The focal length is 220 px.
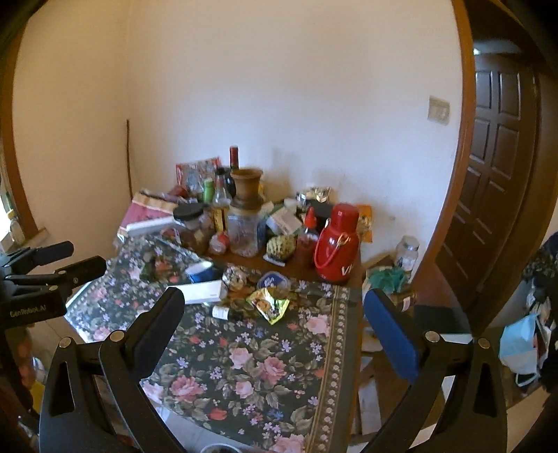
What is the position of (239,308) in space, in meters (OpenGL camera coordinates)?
(-0.076, -0.179, -0.468)

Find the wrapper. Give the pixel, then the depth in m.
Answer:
[268,301], 0.467 m

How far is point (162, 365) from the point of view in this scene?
32.4 cm

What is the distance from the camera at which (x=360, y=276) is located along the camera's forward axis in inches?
21.84

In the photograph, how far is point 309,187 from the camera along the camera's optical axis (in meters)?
0.794

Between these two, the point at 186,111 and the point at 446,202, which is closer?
the point at 446,202

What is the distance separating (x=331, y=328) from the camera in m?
0.418

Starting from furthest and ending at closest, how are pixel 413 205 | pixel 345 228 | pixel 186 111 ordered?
pixel 186 111 → pixel 413 205 → pixel 345 228

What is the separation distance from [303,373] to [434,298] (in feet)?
5.149

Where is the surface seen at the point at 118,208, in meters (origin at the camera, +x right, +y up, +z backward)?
(-0.859, 0.124, -0.970)

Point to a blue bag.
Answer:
(521, 343)

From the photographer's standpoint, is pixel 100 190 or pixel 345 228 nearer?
pixel 345 228

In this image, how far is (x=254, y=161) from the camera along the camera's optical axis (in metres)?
0.805

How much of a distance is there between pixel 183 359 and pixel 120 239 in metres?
0.522

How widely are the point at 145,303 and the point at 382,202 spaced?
0.839 m

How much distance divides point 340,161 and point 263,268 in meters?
0.459

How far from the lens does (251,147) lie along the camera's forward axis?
0.780m

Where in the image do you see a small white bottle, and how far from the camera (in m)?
[220,312], 0.426 m

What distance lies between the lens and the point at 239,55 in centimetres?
59.6

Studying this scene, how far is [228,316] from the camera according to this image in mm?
426
